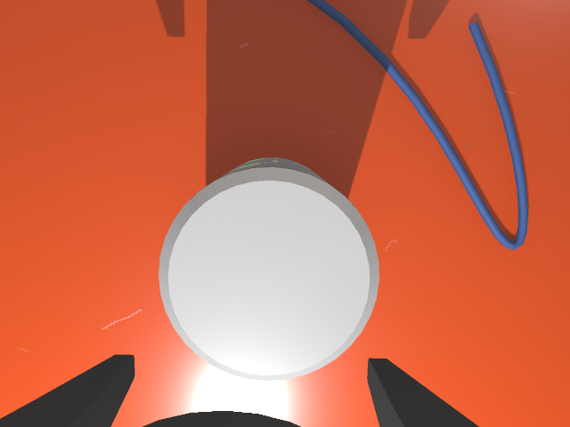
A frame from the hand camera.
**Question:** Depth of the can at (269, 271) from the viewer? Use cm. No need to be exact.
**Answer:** About 15 cm.

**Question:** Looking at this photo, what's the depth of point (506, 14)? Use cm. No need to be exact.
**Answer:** About 25 cm.

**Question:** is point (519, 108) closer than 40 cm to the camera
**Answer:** Yes.

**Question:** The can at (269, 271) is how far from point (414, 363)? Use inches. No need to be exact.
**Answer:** About 6 in.

